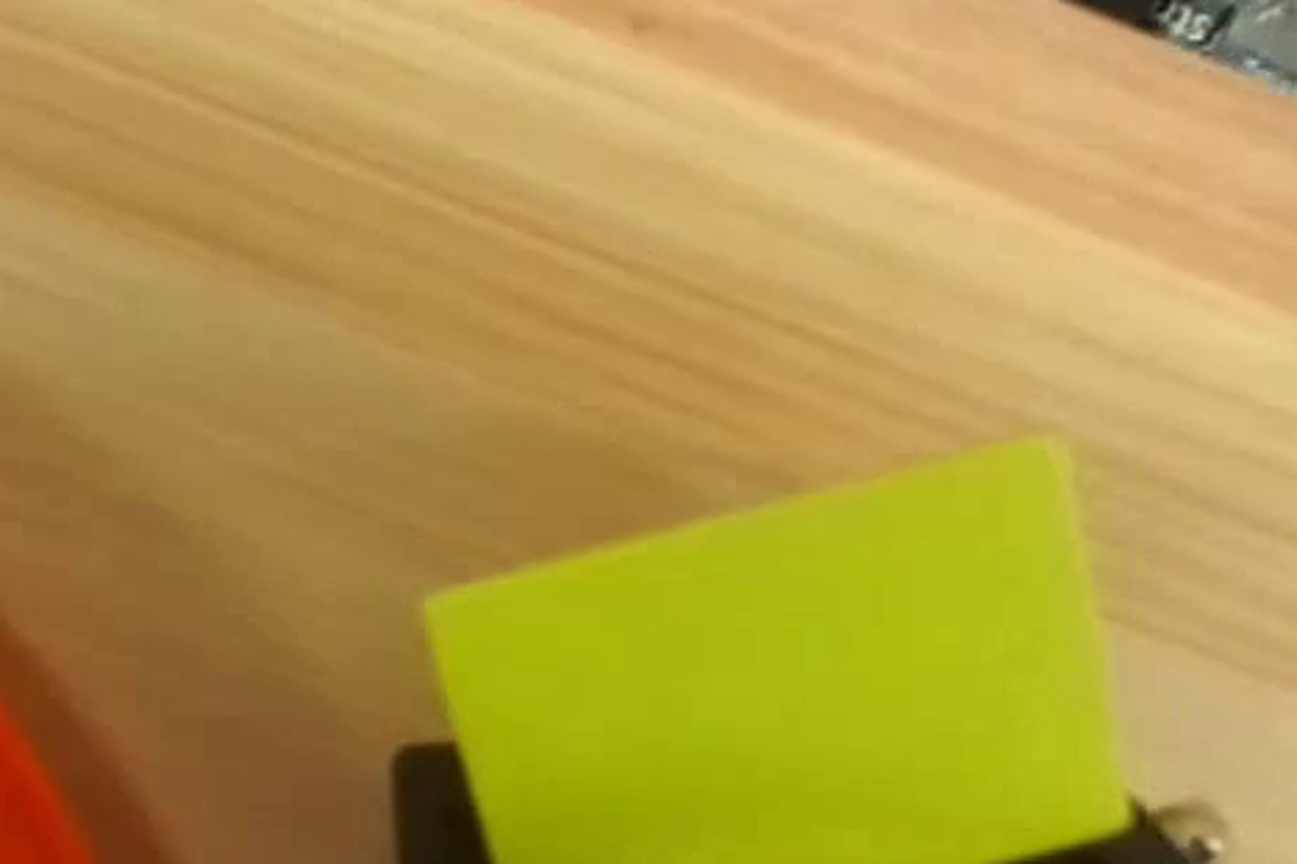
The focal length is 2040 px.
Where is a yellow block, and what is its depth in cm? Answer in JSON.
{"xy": [776, 695], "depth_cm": 14.4}
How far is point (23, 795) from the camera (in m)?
0.18
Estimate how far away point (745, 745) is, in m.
0.14
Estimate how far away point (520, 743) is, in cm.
14.4
